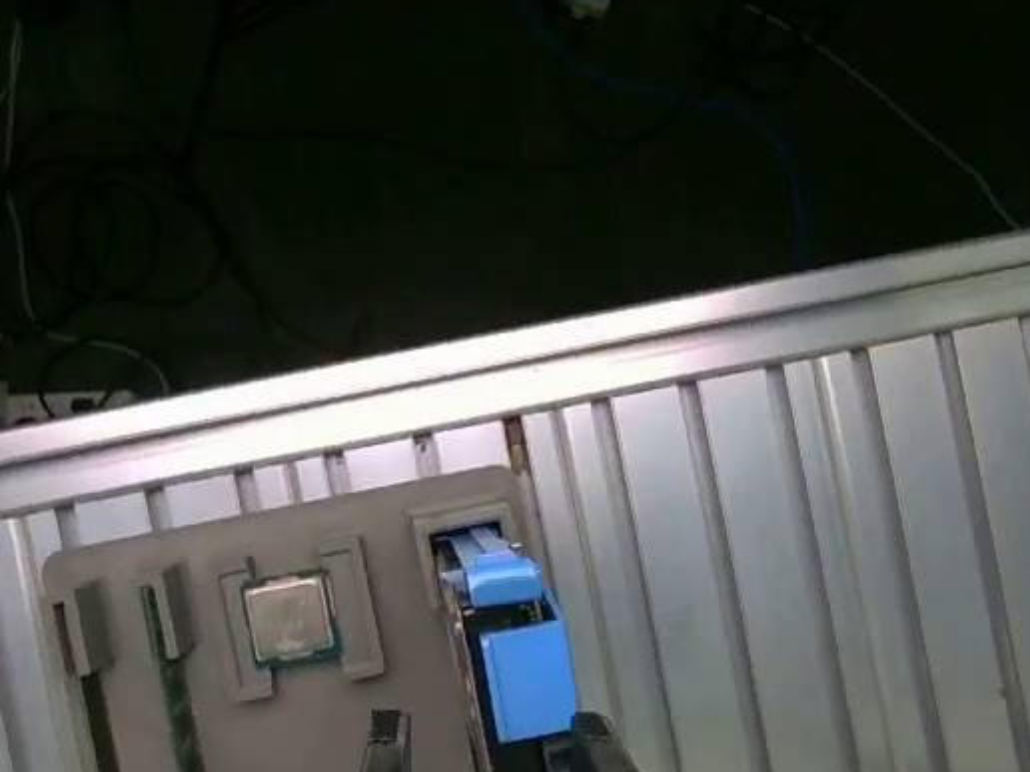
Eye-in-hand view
### Give the depth of the square silver processor chip at (290,609) relative to the camera. Reply in plain English.
The depth of the square silver processor chip at (290,609) is 32.6 cm.

### Jaw opening for the square silver processor chip at (290,609)? Reply in plain English.
For the square silver processor chip at (290,609), the width is 3.4 cm.

